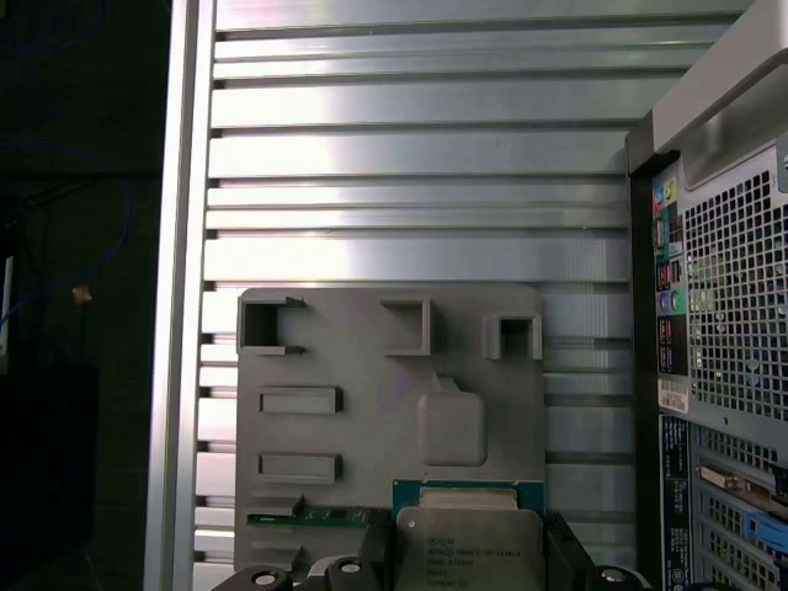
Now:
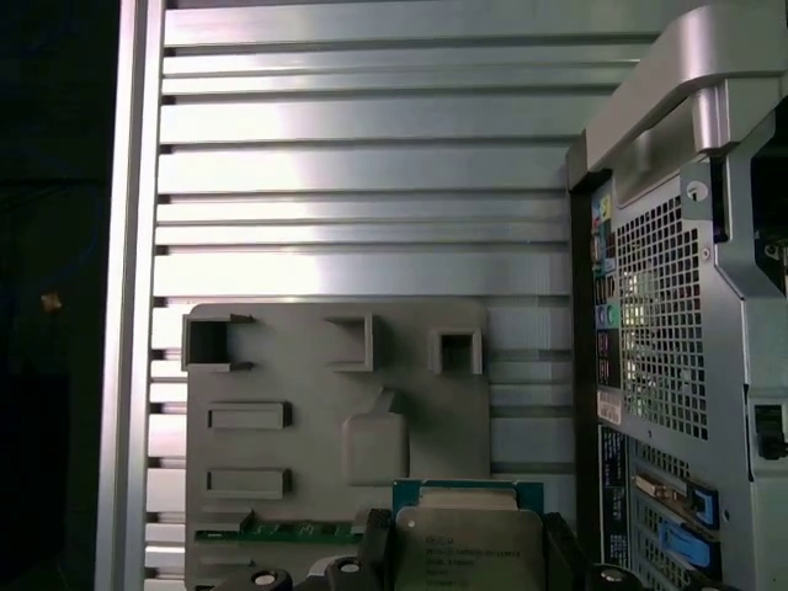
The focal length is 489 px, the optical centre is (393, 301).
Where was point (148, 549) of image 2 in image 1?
[197, 533]
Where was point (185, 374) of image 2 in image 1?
[235, 358]
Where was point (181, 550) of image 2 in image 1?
[230, 535]
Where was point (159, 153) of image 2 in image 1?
[210, 137]
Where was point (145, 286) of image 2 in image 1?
[196, 269]
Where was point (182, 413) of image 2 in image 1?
[231, 397]
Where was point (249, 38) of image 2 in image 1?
[298, 22]
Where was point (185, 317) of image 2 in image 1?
[240, 299]
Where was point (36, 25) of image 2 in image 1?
[69, 23]
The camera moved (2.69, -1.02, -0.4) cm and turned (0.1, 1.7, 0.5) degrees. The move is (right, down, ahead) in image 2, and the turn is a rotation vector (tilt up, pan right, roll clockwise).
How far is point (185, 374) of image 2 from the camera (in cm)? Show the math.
In image 1: (235, 358)
Lens distortion: small
Without the rotation = (235, 358) rotated by (-0.1, -1.7, -0.5) degrees = (219, 361)
Shift in x = 219 - 185 = 34 px
Pixels from centre = 219 - 393 = -174 px
Depth = (focal length * move right - pixels from centre * move ahead) / shift = (489 * 2.69 - (-174) * (-0.4)) / 34 = (1315.41 - 69.6) / 34 = 1245.81 / 34 = 36.6 cm
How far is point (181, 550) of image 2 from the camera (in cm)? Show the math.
In image 1: (230, 535)
Lens distortion: small
Without the rotation = (230, 535) rotated by (-0.1, -1.7, -0.5) degrees = (216, 540)
Shift in x = 216 - 181 = 35 px
Pixels from centre = 216 - 393 = -177 px
Depth = (focal length * move right - pixels from centre * move ahead) / shift = (489 * 2.69 - (-177) * (-0.4)) / 35 = (1315.41 - 70.8) / 35 = 1244.61 / 35 = 35.6 cm
